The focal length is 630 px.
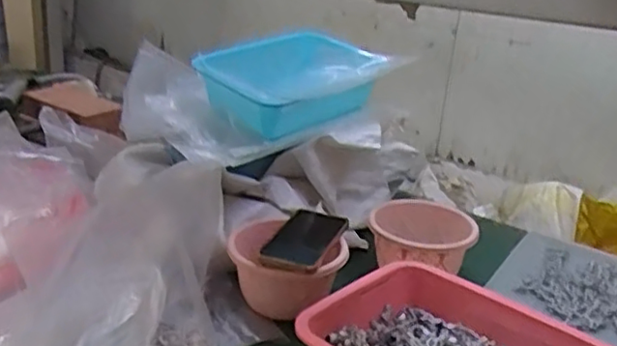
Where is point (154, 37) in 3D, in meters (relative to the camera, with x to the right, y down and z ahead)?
(-0.616, -0.543, 2.532)

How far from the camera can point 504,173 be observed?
191.6 centimetres

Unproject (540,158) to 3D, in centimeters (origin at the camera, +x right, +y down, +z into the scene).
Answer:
(67.6, -4.4, 185.1)

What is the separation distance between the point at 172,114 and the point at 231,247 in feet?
0.717

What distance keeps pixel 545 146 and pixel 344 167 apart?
1084 millimetres

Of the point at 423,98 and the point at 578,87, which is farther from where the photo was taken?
the point at 423,98

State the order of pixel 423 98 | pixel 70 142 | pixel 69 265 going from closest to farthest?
pixel 69 265 < pixel 70 142 < pixel 423 98

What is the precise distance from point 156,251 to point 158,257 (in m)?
0.010

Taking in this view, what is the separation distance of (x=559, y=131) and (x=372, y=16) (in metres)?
0.672

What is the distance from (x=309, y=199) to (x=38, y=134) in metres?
0.495

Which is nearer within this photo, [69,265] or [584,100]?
[69,265]

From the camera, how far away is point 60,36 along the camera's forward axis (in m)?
2.372

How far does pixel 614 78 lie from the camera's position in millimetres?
1662

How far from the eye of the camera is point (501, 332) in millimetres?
747

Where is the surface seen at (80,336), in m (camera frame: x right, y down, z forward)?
(-0.172, 0.124, 0.478)

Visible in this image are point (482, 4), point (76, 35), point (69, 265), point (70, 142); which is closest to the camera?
point (482, 4)

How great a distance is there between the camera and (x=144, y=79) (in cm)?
92.5

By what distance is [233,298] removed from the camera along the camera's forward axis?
798mm

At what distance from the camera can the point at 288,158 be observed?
872 millimetres

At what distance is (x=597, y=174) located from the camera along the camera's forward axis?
5.785 feet

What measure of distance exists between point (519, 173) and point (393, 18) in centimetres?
61.6

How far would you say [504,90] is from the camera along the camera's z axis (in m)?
1.821

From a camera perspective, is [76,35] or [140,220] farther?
[76,35]
